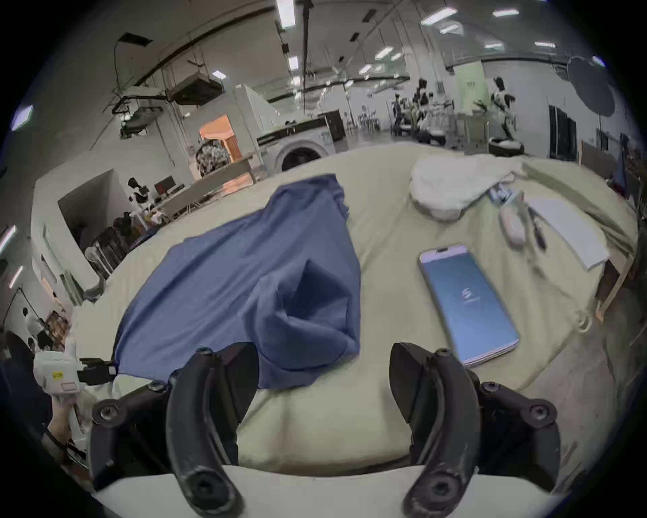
* **depth to the surface at (316, 119):** 125.3 centimetres.
* **the surface at (289, 94) z distance from camera:** 546.0 centimetres.
* **the surface at (340, 190) camera depth:** 45.6 centimetres.
* **depth to the surface at (229, 331):** 22.1 centimetres.
* **the surface at (469, 277)/the surface at (242, 134) farther from lens:** The surface at (242, 134).
* **the surface at (479, 323) camera range:** 13.9 centimetres.
